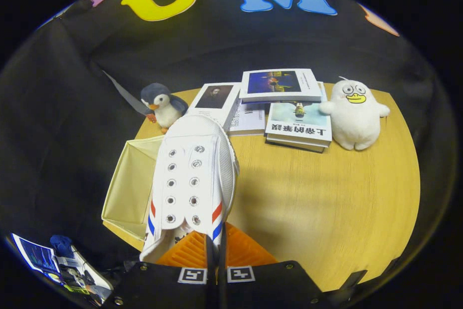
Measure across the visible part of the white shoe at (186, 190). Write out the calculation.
Physical size: about 7.2 cm
Edge pixels: (152, 184), (233, 199)
Apparent size = sqrt((233 - 152)^2 + (199 - 184)^2) = 82 px
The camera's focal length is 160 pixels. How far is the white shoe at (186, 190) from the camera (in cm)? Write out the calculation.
Distance = focal length * physical size / apparent size = 160 * 7.2 / 82 = 14.0 cm
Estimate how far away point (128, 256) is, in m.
0.970
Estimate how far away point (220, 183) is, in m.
0.129
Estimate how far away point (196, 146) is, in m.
0.142
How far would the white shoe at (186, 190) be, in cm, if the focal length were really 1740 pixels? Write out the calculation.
Distance = focal length * physical size / apparent size = 1740 * 7.2 / 82 = 152.8 cm
